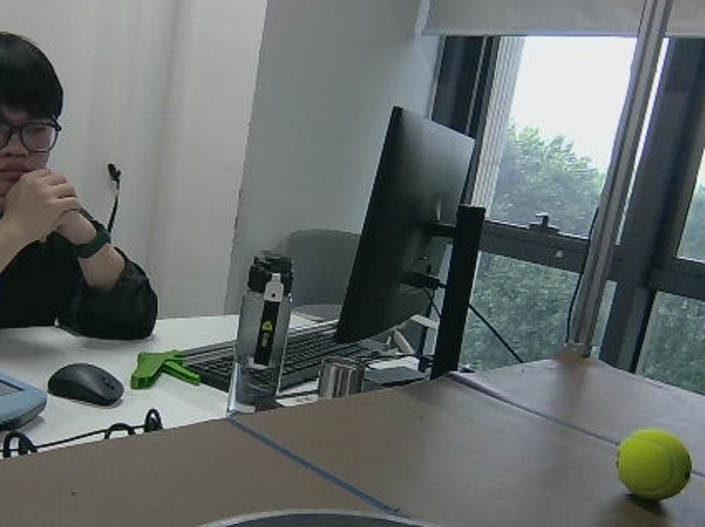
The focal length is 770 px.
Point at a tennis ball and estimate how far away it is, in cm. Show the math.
Pixel: (654, 464)
Endpoints: (654, 430), (654, 499)
Size in pixels = 499 − 430 = 69 px
Actual size ≈ 6.5 cm
Distance from the camera = focal length × actual size ÷ size in pixels = 770 × 6.5 ÷ 69 = 72.5 cm
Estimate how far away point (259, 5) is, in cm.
231.3
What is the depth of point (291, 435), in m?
0.771
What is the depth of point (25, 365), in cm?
117.2
